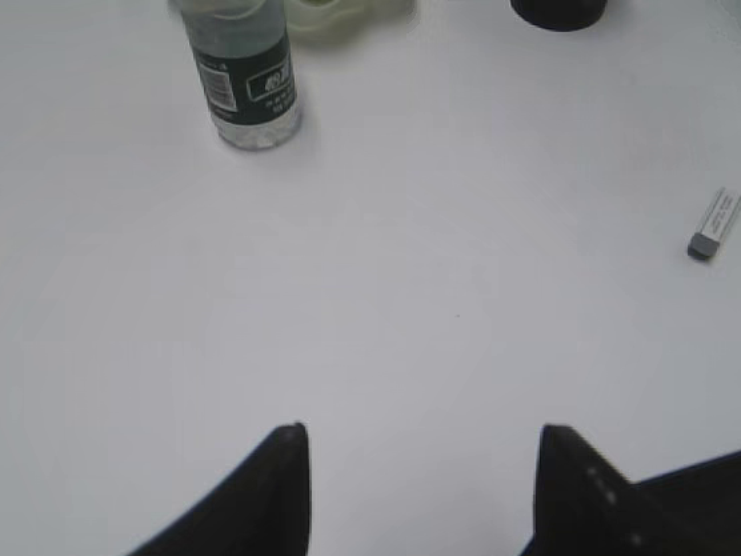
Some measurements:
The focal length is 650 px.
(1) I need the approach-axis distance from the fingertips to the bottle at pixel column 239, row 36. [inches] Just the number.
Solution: 11.5
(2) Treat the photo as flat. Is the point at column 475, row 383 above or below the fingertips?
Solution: above
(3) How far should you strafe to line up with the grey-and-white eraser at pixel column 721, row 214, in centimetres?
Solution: right 19.2
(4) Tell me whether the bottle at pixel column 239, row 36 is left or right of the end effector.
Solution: left
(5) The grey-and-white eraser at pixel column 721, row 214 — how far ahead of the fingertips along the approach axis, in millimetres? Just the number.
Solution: 303
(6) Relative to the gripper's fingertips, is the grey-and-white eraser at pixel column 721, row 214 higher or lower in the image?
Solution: higher
